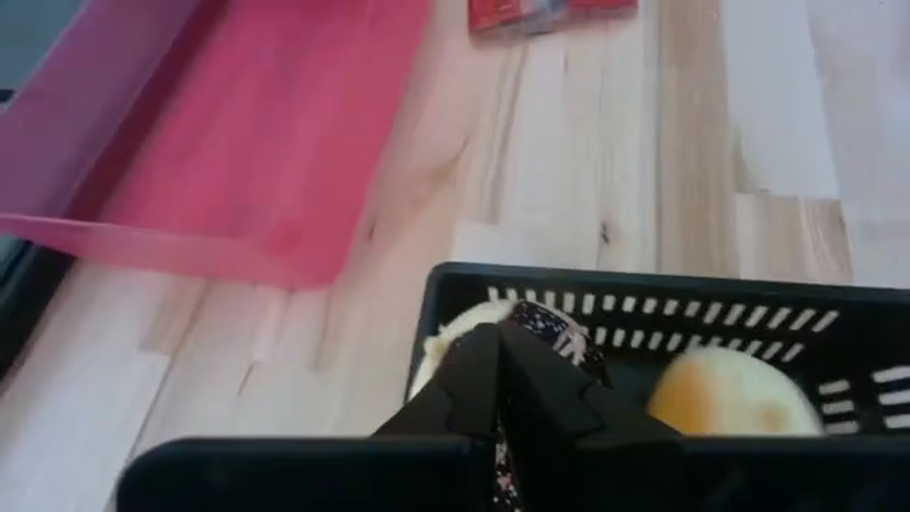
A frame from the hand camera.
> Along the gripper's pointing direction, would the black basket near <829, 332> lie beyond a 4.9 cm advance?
No
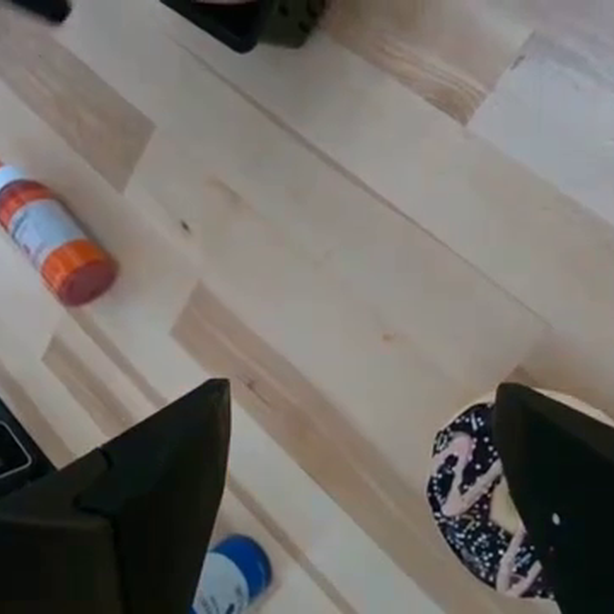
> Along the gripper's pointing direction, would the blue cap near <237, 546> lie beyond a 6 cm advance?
Yes
